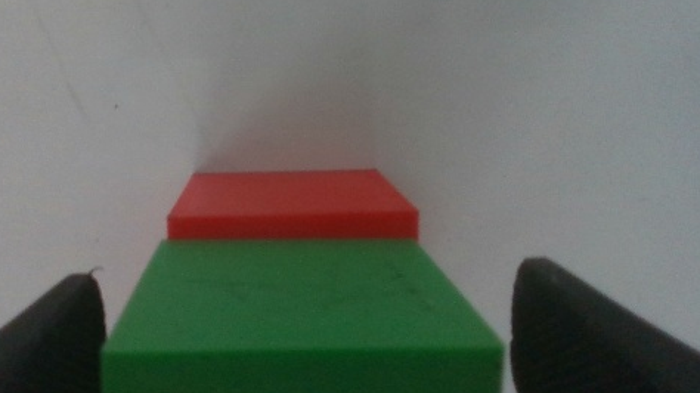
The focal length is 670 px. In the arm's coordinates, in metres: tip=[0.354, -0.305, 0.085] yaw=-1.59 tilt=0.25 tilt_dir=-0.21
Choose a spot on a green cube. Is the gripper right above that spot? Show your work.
Green cube: pixel (266, 325)
Where the gripper would land: (316, 307)
Error right in the picture ≈ -0.009 m
Error up in the picture ≈ 0.006 m, ignoring height (the point only appears below the landing spot because of the viewpoint)
Picture right, in the arm's axes = (cos(yaw), sin(yaw)) = (cos(-1.59), sin(-1.59)) = (-0.019, -1.000)
Picture up, in the arm's axes = (-sin(yaw), cos(yaw)) = (1.000, -0.019)
Move = error right × picture right + error up × picture up = -0.009 × (-0.019, -1.000) + 0.006 × (1.000, -0.019) = (0.006, 0.009) m
New position = tip + move = (0.354, -0.305) + (0.006, 0.009) = (0.360, -0.296) m
Length of the move = √(0.006² + 0.009²) = 0.011 m
Lined up (within 0.02 m)? 0.011 < 0.02, so yes
